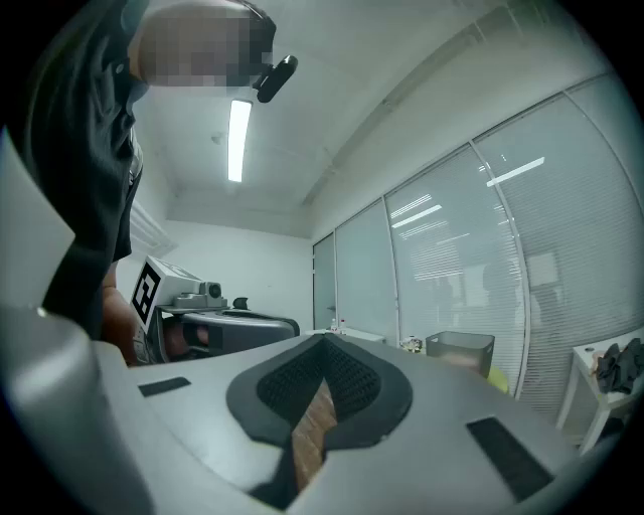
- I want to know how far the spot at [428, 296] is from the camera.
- That's 1158 mm.
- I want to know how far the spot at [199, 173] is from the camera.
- That's 2144 mm.
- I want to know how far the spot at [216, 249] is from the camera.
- That's 2475 mm.
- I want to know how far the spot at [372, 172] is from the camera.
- That's 1858 mm.
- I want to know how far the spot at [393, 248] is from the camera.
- That's 1533 mm.
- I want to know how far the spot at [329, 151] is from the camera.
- That's 2080 mm.
